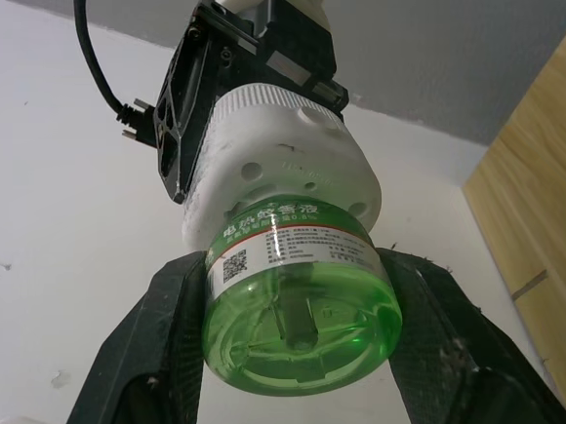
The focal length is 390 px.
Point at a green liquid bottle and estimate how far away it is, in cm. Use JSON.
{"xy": [303, 322], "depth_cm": 7.6}
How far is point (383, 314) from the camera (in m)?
0.078
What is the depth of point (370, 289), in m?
0.076
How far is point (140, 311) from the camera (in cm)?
6.8
